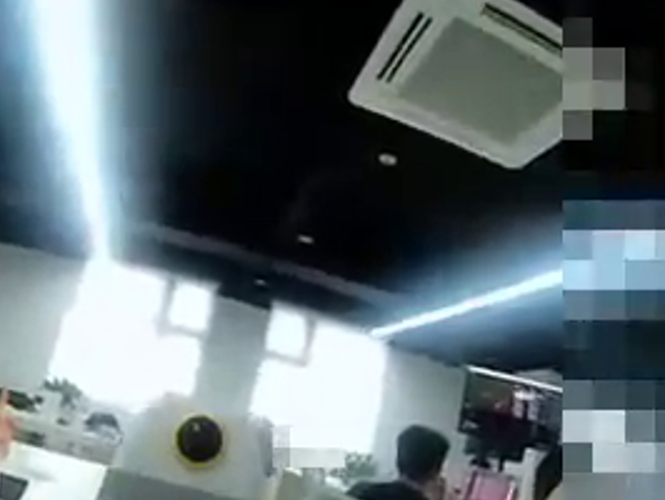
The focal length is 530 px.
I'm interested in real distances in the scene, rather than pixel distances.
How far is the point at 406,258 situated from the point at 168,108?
7.540 feet

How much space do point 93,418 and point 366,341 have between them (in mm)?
3044

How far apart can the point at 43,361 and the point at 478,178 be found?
13.430 ft

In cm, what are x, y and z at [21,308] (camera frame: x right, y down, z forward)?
(-299.5, 48.1, 447.6)

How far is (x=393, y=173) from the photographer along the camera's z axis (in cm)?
328.7

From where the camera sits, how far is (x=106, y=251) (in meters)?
4.919

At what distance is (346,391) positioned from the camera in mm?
5376

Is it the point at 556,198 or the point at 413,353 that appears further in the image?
the point at 413,353

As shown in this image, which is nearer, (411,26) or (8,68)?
(411,26)

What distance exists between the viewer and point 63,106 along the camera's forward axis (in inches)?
114.15

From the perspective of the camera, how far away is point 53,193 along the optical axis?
4037 millimetres

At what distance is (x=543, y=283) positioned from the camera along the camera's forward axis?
398.3 centimetres

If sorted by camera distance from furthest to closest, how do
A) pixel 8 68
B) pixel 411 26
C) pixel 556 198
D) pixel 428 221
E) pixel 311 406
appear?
1. pixel 311 406
2. pixel 428 221
3. pixel 556 198
4. pixel 8 68
5. pixel 411 26

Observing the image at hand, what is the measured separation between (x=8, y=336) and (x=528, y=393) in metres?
4.495

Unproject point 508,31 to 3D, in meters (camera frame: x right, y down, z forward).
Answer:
(0.691, -0.825, 1.777)

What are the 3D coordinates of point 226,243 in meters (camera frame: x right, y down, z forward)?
(-0.946, -0.061, 4.690)

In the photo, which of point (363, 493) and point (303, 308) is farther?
point (303, 308)

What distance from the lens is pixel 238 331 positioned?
5.196 meters

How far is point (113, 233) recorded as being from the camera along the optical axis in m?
4.761

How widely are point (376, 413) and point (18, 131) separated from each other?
4.307 meters

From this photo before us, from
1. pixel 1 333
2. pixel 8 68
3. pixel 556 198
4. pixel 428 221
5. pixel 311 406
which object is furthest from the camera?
pixel 311 406

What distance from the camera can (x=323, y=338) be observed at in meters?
5.490

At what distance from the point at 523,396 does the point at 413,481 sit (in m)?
1.065
